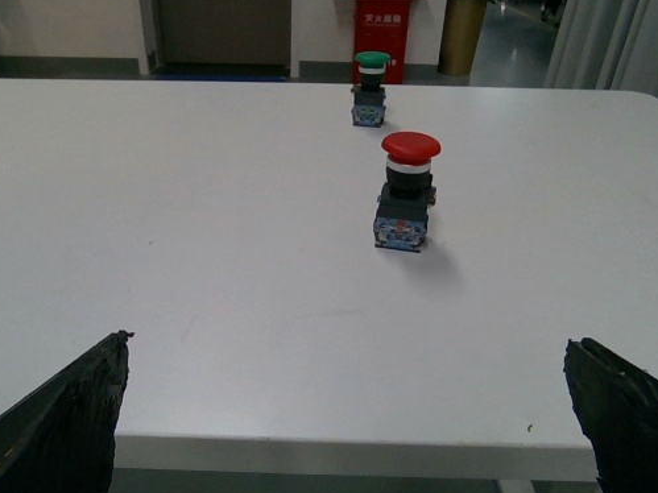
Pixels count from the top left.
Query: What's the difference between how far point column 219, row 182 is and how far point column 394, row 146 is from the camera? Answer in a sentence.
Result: Relative to the camera, point column 219, row 182 is deeper than point column 394, row 146 by 12 cm.
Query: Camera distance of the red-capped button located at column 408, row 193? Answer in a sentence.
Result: The estimated depth of the red-capped button located at column 408, row 193 from the camera is 35 cm.
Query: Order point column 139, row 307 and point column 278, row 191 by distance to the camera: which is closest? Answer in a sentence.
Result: Of point column 139, row 307 and point column 278, row 191, the lower depth value goes to point column 139, row 307.
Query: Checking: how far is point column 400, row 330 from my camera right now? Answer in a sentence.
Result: The scene depth at point column 400, row 330 is 31 cm.
